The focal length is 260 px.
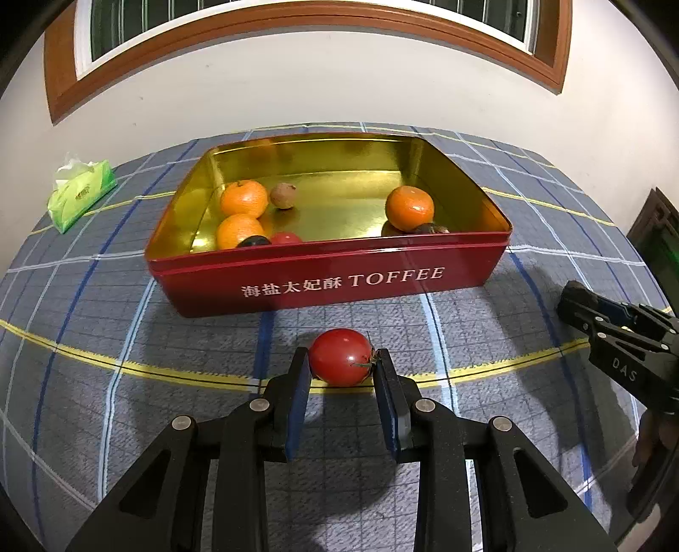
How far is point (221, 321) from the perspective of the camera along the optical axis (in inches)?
6.02

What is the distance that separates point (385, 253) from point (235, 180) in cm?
21.2

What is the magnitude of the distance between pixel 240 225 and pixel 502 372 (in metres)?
0.196

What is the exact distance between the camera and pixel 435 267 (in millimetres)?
152

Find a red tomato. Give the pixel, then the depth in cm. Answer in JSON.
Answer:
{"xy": [340, 357], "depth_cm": 10.8}

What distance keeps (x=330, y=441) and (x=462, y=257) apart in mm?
130

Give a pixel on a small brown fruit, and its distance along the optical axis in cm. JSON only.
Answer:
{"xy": [283, 195], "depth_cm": 21.3}

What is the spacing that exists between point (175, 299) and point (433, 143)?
446 millimetres

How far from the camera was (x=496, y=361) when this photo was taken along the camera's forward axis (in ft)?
0.461

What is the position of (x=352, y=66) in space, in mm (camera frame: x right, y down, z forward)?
(26, -494, 429)

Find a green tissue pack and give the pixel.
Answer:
(81, 191)

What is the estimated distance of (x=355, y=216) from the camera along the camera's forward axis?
226mm

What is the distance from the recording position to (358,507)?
0.090m

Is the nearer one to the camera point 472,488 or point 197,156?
point 472,488

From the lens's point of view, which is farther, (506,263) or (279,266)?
(506,263)

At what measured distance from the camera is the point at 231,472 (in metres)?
0.048

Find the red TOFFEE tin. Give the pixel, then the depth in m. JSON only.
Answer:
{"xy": [340, 280], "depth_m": 0.148}

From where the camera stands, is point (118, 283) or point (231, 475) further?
point (118, 283)

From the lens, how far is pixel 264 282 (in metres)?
0.139

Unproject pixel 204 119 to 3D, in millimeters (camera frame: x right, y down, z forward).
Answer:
(-327, -402, 467)

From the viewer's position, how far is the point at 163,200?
25.0cm
